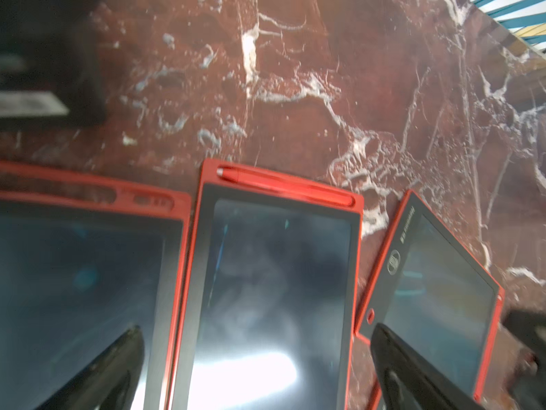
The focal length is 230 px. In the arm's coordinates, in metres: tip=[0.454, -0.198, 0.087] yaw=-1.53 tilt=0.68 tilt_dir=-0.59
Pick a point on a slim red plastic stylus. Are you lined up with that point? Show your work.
Slim red plastic stylus: pixel (284, 187)
Going straight down, the gripper lands at: (216, 291)
Offset right in the image: about 0.052 m
Offset up in the image: about 0.067 m
Image right, in the arm's axes = (cos(yaw), sin(yaw)) = (cos(-1.53), sin(-1.53)) = (0.041, -0.999)
Image up, in the arm's axes = (-sin(yaw), cos(yaw)) = (0.999, 0.041)
Move = offset right * image right + offset up * image up = 0.052 * (0.041, -0.999) + 0.067 * (0.999, 0.041) = (0.069, -0.049) m
Target = tip + move = (0.454, -0.198) + (0.069, -0.049) = (0.523, -0.247) m
Length of the move = sqrt(0.069^2 + (-0.049)^2) = 0.085 m
Lined up (within 0.02 m)? 0.085 >= 0.02, so no
